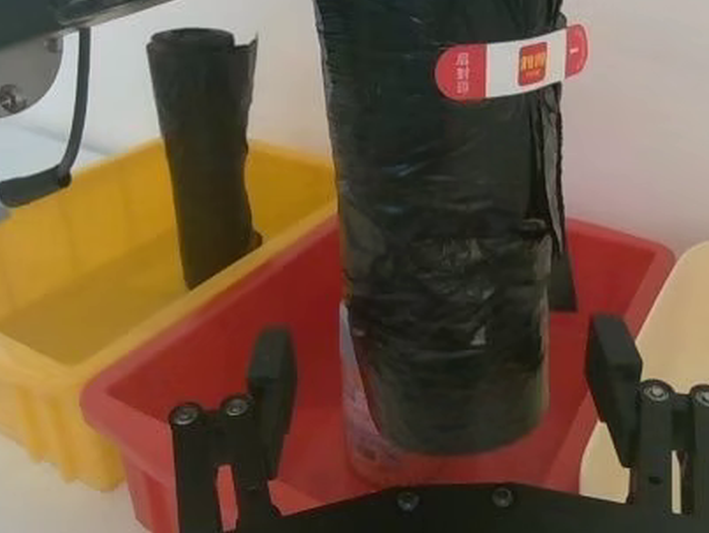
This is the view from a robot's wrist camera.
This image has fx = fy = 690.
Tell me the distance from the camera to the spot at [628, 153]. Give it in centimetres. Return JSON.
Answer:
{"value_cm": 38.3}
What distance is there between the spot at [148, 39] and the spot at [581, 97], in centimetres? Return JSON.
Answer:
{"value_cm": 35.3}
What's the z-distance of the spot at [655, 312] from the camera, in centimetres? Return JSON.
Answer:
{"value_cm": 29.3}
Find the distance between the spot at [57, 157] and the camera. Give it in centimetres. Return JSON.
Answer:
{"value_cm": 63.8}
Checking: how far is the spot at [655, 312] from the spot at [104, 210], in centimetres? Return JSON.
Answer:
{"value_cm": 34.6}
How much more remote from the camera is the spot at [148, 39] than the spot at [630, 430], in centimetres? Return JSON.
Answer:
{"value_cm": 41.2}
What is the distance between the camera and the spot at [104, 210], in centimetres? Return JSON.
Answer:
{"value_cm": 46.6}
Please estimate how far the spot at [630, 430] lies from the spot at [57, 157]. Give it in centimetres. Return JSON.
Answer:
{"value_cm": 60.6}
